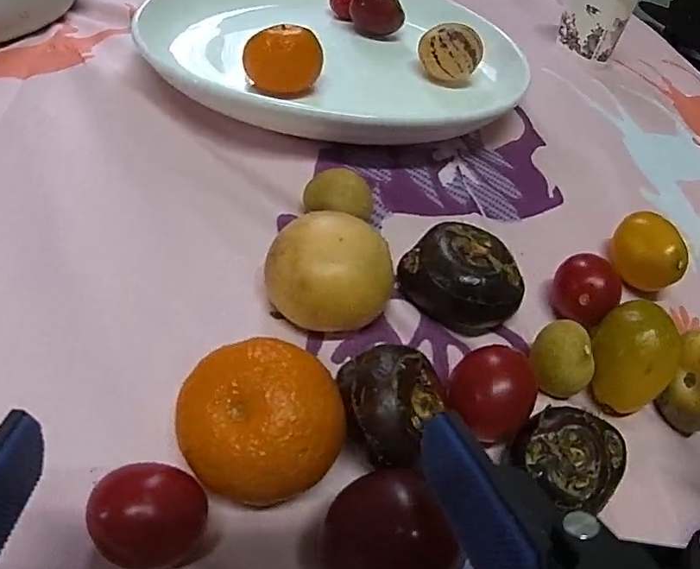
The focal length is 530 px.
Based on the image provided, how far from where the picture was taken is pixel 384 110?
294mm

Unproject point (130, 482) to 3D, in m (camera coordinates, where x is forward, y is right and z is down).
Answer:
(0.119, -0.053, 0.051)

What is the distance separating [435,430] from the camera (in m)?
0.11

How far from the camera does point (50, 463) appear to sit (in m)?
0.14

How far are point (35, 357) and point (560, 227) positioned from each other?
0.801 feet

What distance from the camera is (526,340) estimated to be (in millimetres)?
206

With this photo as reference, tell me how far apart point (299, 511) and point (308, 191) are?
127mm

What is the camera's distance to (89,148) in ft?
0.77

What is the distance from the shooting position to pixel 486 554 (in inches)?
3.34

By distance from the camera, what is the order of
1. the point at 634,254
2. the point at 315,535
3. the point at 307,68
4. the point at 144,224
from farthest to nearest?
1. the point at 307,68
2. the point at 634,254
3. the point at 144,224
4. the point at 315,535

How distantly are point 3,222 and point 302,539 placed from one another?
0.18 metres

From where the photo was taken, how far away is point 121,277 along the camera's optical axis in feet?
0.62

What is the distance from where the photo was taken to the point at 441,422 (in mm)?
112

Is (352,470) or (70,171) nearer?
(352,470)

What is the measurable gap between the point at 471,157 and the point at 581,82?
7.69 inches

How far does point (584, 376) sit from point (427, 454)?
3.67 inches

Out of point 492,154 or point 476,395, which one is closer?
point 476,395

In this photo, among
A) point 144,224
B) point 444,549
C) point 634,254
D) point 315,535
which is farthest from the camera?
point 634,254

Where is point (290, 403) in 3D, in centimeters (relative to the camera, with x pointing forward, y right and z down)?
(13.2, -1.4, 3.0)

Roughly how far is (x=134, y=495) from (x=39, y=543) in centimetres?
4.0

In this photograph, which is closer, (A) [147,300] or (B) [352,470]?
(B) [352,470]

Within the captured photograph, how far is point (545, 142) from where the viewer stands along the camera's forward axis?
31.2 centimetres

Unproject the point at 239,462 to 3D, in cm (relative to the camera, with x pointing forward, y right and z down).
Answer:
(12.6, -2.6, 4.5)
